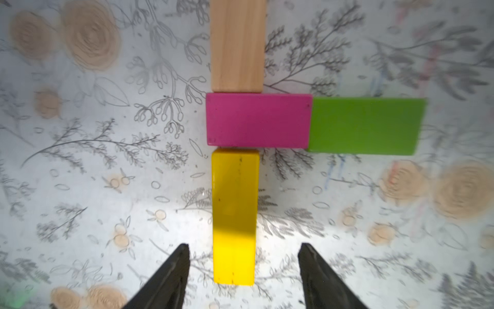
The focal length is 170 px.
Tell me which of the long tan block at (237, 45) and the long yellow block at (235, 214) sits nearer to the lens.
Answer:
long tan block
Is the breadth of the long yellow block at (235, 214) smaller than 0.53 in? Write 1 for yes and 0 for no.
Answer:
0
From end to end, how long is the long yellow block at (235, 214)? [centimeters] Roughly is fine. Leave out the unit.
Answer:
9
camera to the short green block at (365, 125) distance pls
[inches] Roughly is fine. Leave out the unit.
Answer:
4
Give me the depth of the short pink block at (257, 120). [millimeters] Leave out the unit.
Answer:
99
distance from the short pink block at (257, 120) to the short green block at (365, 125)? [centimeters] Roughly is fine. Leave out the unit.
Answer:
6
